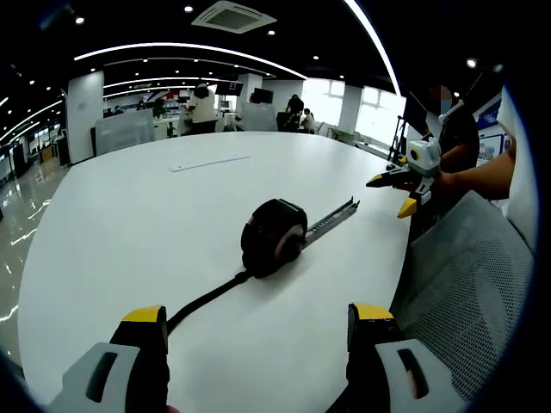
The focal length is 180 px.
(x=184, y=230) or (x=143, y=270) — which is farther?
(x=184, y=230)

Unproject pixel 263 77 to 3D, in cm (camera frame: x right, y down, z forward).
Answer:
(-5.1, -553.9, 563.5)

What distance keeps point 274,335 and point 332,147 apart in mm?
1237

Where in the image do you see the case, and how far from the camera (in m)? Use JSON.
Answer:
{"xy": [273, 237], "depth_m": 0.187}

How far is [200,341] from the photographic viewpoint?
0.460ft

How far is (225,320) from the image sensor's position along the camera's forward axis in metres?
0.17

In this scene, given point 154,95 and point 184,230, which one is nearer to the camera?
point 184,230

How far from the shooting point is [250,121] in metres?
1.71

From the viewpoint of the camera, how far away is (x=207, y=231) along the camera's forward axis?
274mm

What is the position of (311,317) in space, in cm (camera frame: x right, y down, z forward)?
(5.1, 10.9, 17.7)

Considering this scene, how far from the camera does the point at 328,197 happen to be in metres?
0.43

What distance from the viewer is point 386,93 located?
3.48 metres

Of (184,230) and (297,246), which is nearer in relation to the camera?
(297,246)

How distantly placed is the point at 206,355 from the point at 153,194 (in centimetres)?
34.4

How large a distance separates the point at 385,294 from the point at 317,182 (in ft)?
1.22

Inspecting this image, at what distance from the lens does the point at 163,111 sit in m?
3.04

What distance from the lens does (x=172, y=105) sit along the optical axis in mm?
4796

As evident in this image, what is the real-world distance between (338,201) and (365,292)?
26.1 cm
